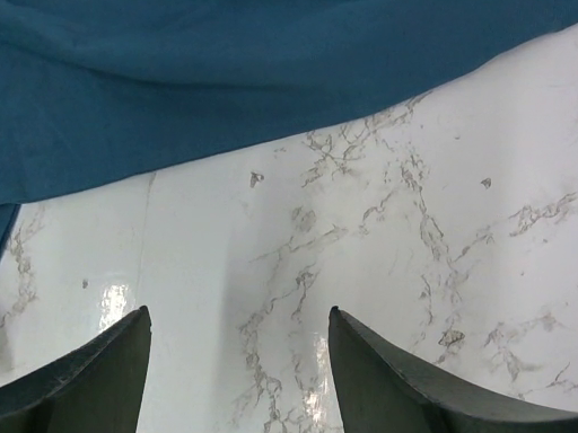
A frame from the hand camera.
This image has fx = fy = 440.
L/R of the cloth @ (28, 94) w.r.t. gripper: left
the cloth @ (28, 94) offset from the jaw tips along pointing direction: 0.136 m
